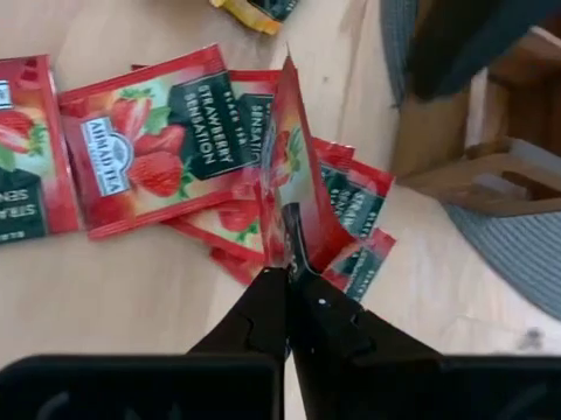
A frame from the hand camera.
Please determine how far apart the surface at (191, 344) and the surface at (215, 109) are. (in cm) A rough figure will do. Roughly 10 centimetres
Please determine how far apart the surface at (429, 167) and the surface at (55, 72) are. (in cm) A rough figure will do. Roughly 18 centimetres
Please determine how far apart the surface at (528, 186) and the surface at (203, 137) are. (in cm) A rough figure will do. Roughly 16 centimetres
